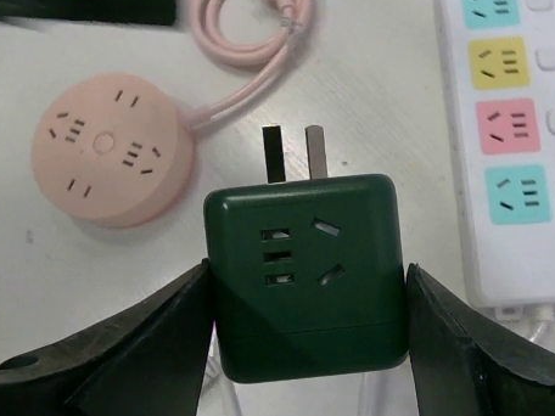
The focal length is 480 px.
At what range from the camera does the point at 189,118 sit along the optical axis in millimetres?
330

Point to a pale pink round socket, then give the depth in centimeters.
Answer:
[110, 163], 31.6 centimeters

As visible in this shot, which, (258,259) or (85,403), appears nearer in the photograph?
(85,403)

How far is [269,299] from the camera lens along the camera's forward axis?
0.440ft

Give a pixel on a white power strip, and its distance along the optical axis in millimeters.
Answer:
[525,111], 270 millimeters

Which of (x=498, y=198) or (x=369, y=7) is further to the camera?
(x=369, y=7)

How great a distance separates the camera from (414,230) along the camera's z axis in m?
0.294

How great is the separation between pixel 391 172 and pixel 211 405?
18.4 centimetres

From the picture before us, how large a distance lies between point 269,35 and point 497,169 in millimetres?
187

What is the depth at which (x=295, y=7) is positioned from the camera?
0.331 metres

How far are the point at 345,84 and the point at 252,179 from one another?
0.091m

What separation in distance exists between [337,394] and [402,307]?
16.9 cm

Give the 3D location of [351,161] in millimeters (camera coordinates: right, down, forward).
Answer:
(49, -31, 314)

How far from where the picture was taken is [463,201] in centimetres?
27.1

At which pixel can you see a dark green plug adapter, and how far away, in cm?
[303,281], 13.3 cm

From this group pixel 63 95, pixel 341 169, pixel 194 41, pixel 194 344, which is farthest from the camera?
pixel 194 41

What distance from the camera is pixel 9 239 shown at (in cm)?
35.0

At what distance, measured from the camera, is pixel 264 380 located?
13.7 centimetres

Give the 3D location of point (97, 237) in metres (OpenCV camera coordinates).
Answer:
(-0.121, 0.020, 0.337)

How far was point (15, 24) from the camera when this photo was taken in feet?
1.298
